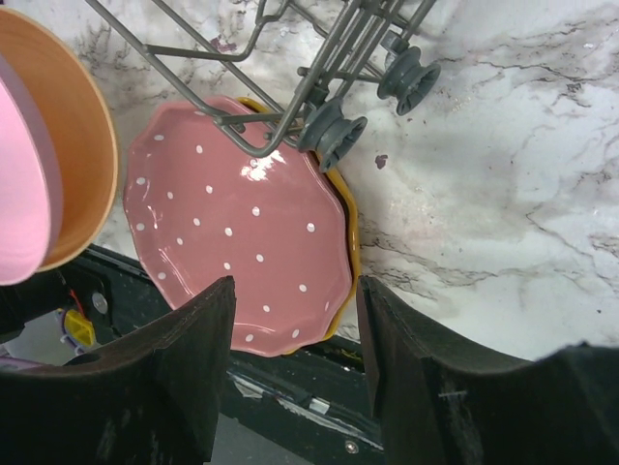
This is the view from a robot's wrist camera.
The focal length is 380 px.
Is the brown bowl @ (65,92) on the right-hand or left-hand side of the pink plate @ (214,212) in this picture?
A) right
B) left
B
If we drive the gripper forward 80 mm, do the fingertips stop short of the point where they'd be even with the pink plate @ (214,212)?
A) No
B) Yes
B
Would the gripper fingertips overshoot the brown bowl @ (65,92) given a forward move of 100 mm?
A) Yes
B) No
B
